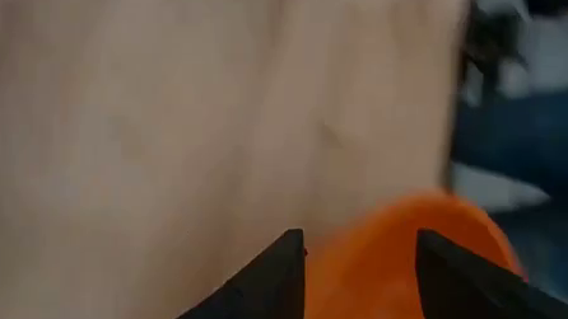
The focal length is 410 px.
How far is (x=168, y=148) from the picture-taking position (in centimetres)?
23.4

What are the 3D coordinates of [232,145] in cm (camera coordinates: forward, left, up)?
(25.6, 3.1, 0.8)

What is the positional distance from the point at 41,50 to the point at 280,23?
142 mm

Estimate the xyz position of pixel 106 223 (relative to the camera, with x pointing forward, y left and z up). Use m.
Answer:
(0.213, 0.087, -0.032)

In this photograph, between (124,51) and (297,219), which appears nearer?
(124,51)

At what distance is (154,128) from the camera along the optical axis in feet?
0.754

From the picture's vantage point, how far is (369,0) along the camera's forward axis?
33.7cm

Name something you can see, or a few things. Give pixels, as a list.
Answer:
- orange bowl (395,285)

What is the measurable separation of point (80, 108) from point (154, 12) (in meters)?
0.067

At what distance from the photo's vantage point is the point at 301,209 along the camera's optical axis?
0.928 ft

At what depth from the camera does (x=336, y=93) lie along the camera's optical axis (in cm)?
30.9

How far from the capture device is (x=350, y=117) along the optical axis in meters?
0.317

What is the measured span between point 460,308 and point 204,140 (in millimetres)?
194

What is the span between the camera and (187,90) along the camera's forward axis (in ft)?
0.793

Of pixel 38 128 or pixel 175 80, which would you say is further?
pixel 175 80

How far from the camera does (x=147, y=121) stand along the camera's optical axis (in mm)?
228

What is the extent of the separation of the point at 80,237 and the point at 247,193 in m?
0.093

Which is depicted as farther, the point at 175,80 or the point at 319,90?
the point at 319,90
